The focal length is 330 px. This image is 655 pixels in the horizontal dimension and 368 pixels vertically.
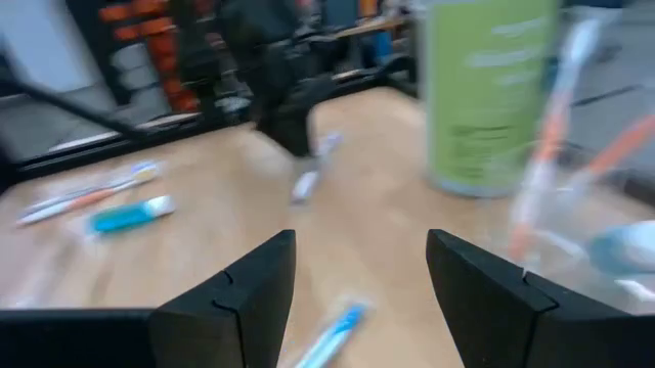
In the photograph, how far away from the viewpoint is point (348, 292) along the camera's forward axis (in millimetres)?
267

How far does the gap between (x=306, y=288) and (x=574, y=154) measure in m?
0.326

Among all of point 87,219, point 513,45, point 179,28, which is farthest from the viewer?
point 179,28

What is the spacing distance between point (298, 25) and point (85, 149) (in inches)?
20.19

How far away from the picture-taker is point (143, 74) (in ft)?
8.019

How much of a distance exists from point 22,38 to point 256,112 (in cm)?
489.1

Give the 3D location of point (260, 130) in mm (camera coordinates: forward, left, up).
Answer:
(446, 92, 74)

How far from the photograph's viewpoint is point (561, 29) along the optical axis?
257 mm

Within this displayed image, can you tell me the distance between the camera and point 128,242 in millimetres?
372

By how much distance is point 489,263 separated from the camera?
7.9 cm

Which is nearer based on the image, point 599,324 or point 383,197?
point 599,324

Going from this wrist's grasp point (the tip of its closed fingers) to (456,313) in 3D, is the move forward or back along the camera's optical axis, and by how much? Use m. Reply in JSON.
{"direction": "back", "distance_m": 0.023}

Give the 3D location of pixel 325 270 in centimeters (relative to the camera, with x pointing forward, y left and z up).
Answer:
(29.1, 0.3, -7.5)

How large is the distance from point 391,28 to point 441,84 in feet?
7.037

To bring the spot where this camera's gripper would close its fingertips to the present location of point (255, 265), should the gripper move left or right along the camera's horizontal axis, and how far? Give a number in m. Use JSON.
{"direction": "left", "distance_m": 0.028}

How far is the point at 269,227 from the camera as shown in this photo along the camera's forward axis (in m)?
0.357

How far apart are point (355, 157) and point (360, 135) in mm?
75

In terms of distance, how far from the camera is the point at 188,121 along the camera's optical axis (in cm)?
65.3

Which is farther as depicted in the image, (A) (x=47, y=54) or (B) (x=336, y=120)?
(A) (x=47, y=54)

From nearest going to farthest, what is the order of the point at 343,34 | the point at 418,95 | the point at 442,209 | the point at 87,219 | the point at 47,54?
the point at 442,209, the point at 87,219, the point at 418,95, the point at 343,34, the point at 47,54

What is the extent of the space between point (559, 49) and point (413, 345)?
10.15 inches

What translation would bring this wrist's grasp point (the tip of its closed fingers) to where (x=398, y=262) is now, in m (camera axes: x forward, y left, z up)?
(0.177, -0.050, -0.048)

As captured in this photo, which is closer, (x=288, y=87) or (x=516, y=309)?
(x=516, y=309)

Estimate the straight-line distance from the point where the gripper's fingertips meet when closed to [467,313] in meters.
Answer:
0.039

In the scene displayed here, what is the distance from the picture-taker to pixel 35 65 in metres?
3.797

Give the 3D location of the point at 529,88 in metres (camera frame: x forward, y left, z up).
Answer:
(0.270, -0.165, 0.080)

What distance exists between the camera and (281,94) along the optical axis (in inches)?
15.31
